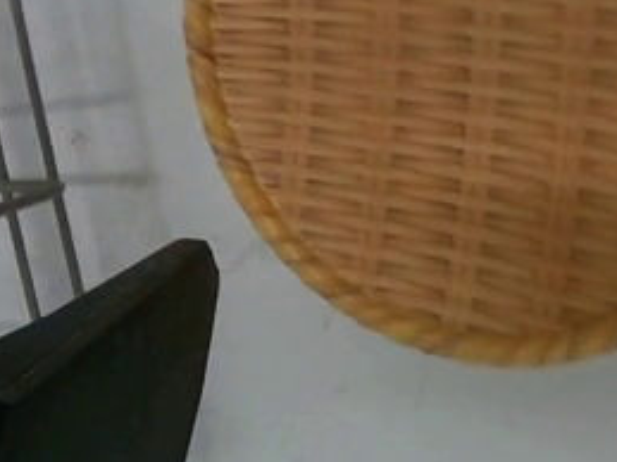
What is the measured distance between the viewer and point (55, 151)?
1.212 ft

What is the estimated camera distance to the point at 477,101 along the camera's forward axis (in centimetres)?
24.9

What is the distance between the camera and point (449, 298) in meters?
0.267

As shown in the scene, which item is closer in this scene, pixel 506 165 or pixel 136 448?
pixel 136 448

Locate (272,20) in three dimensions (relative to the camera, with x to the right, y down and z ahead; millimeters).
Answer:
(-10, -61, 274)

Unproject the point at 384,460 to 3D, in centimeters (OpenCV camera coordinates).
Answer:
(2.6, 7.7, 32.5)

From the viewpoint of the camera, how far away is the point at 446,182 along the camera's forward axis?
0.260m

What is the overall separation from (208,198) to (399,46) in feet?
0.339

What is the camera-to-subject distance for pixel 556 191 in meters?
0.243

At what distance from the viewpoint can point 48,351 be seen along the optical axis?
0.336 ft

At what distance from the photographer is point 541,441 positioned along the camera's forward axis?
0.288 metres

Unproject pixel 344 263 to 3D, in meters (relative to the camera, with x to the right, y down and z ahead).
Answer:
(0.011, 0.009, 0.282)

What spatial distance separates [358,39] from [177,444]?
6.10 inches

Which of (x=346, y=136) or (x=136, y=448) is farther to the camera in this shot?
(x=346, y=136)

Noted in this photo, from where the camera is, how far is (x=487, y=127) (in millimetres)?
249

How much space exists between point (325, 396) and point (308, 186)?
0.084 meters

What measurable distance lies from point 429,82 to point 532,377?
0.314ft

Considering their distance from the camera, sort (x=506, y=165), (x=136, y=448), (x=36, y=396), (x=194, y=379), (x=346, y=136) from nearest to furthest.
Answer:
(x=36, y=396) < (x=136, y=448) < (x=194, y=379) < (x=506, y=165) < (x=346, y=136)

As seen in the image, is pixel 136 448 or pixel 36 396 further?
pixel 136 448

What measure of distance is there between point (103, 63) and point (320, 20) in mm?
107

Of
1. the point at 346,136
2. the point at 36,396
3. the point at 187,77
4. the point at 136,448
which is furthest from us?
the point at 187,77

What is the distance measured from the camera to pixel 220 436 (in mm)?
365

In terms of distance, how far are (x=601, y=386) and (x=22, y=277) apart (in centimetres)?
23.0
